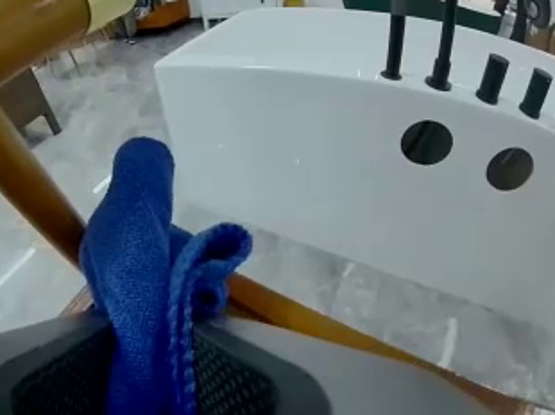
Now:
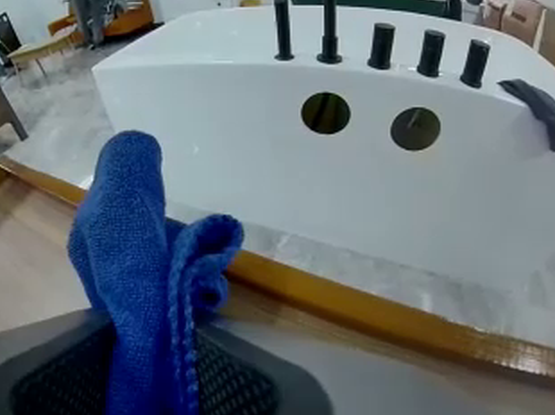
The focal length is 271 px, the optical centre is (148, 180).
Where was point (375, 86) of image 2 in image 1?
[480, 120]
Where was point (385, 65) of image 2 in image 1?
[494, 99]
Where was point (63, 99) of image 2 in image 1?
[97, 93]
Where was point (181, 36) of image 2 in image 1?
[248, 38]
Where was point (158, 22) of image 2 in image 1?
[195, 16]
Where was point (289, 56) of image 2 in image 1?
[396, 76]
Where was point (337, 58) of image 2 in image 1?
[447, 85]
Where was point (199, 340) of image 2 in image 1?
on the gripper
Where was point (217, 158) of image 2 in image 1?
[291, 177]
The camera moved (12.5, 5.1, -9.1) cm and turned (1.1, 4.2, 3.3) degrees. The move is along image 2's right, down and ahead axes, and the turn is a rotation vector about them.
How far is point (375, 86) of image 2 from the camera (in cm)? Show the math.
In image 1: (480, 120)
Lens distortion: too large to triangulate
Depth ~ 43.1 cm
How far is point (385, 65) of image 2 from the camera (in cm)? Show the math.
In image 1: (494, 99)
Lens distortion: too large to triangulate
Depth ~ 41.0 cm
